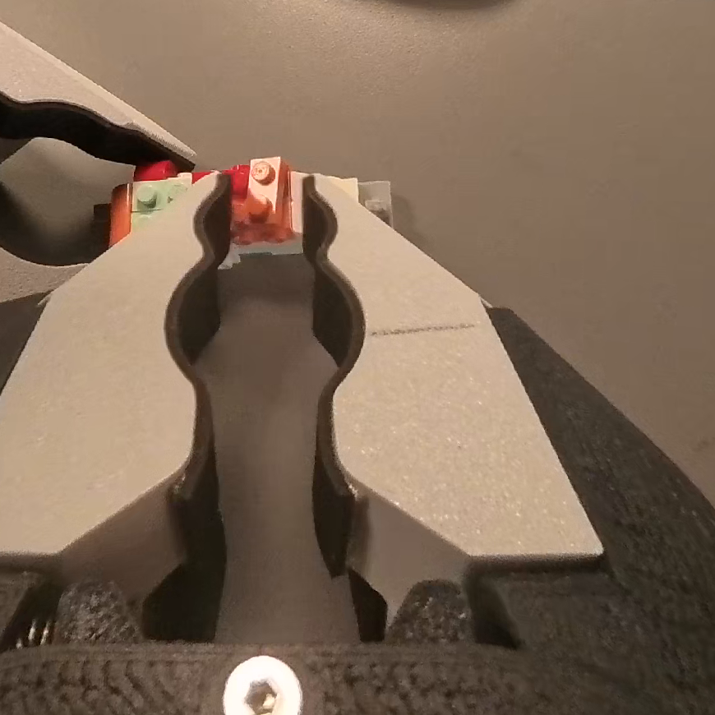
### What's the depth to the small orange brick @ (x=261, y=208) in centimeters?
14.2 centimeters

### Which of the spot at pixel (x=335, y=325) or the spot at pixel (x=518, y=304) is the shorter distance from the camera?
The spot at pixel (x=335, y=325)

### How far apart are the small orange brick @ (x=261, y=208) and the spot at pixel (x=192, y=11) in real space, point to point in centimeters?
8.6 centimeters

